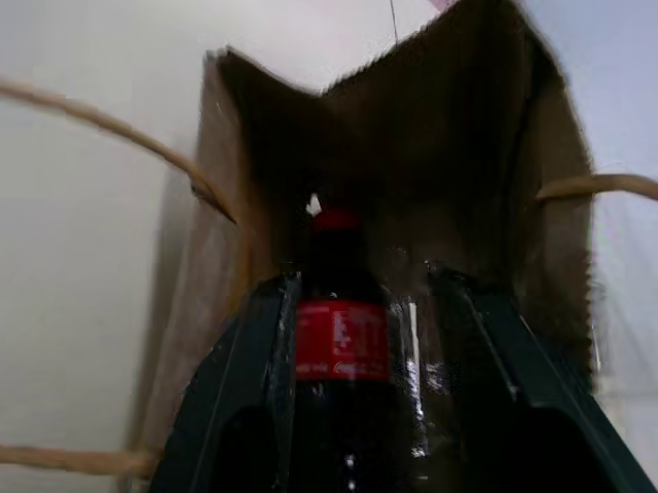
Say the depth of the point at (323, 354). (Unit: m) I'd say 0.110 metres.
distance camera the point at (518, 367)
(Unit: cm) The point at (518, 367) sits about 6.1 centimetres away.
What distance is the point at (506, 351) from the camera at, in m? Approximately 0.063 metres.
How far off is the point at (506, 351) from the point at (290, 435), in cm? About 3.7 centimetres, straight-line.
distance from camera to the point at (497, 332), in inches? The camera is 2.6 inches from the point at (497, 332).
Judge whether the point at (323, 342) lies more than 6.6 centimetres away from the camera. Yes.
